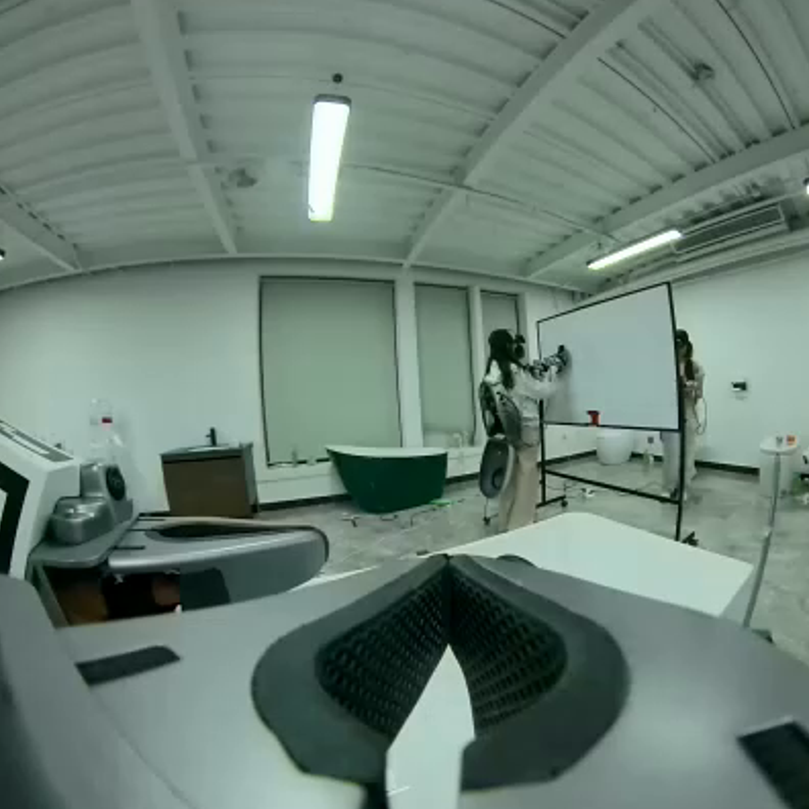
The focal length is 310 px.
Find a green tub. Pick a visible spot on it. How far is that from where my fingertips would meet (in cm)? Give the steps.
Where the fingertips would meet: at (424, 543), depth ≈ 10.7 cm
Green tub: at (385, 477), depth ≈ 339.6 cm
Forward = object depth - fingertip depth = 339.6 - 10.7 = 328.9 cm
Right of the fingertips ≈ -65.2 cm
Down from the fingertips ≈ 83.7 cm
Distance = √(forward² + right² + down²) = √(328.9² + (-65.2)² + 83.7²) = 345.6 cm
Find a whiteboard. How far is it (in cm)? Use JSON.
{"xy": [607, 368], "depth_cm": 234.2}
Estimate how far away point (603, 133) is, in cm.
204.6
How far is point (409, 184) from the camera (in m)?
2.84
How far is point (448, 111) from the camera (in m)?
1.93
